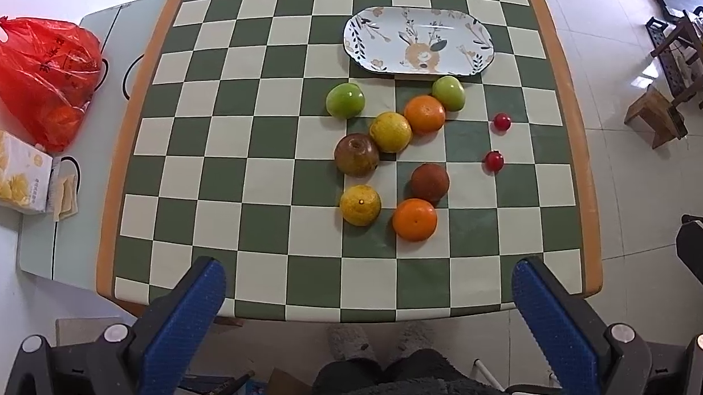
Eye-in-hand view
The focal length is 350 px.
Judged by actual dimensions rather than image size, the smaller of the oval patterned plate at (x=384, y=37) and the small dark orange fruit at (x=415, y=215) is the small dark orange fruit.
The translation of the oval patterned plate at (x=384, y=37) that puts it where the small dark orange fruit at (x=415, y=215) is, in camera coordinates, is 0.034 m right, 0.299 m down and 0.149 m back.
